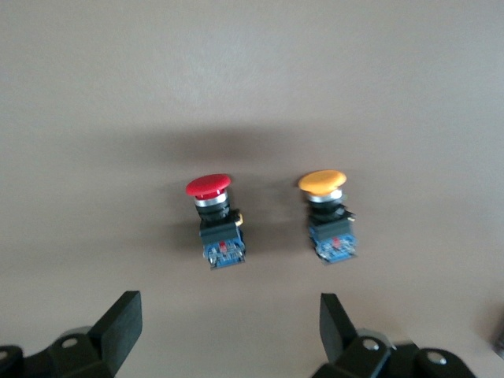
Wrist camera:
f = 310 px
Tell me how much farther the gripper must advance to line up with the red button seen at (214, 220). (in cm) About 10.3cm, forward only.
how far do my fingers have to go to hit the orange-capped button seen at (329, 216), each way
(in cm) About 7.8cm to the right, 2.4cm up and 10.8cm forward.
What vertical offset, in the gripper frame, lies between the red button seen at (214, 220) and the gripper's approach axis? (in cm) A correction of 2.1cm up.
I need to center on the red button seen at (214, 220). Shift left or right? Easy: left.
